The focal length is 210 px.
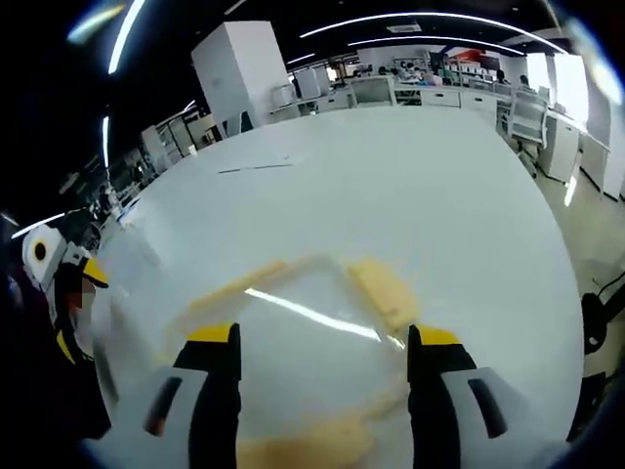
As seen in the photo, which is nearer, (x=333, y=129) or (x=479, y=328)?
(x=479, y=328)

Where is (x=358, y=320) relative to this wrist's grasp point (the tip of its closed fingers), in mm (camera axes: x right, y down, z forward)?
(12, 4, 11)

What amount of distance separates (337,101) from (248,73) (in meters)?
1.618

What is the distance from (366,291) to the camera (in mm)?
155

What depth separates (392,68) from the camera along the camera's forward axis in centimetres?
416.6

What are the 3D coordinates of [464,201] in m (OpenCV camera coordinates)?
(0.160, -0.043, 0.198)

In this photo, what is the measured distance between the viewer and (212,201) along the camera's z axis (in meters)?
0.377

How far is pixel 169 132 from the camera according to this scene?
4.127m

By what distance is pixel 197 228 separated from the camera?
12.23 inches

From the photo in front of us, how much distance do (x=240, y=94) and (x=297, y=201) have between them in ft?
10.657

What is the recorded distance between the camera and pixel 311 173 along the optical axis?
33.6 cm

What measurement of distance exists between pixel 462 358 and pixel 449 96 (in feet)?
7.526

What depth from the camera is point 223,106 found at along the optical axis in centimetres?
260.6

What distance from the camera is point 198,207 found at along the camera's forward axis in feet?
1.254

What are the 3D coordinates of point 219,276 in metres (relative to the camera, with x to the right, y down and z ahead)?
(-0.121, 0.042, 0.209)

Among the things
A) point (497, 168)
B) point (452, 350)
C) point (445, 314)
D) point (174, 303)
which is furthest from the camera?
point (497, 168)

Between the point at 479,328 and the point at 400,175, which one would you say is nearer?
the point at 479,328

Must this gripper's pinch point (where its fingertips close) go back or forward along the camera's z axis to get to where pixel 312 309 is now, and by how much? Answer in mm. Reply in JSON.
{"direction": "forward", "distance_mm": 28}

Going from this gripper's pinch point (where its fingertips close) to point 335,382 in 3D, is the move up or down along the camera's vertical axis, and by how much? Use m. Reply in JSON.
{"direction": "down", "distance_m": 0.037}

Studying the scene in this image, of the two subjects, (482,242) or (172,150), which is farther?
(172,150)

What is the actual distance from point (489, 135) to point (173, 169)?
176.0cm

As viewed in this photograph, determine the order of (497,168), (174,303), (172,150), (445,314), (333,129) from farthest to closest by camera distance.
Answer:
(172,150)
(333,129)
(497,168)
(174,303)
(445,314)

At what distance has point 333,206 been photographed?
0.248 meters

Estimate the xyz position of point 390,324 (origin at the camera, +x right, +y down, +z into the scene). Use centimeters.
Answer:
(4.5, 6.0, 13.0)

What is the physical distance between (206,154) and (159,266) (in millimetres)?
939

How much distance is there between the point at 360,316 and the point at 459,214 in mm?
150

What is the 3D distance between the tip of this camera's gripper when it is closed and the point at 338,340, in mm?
16
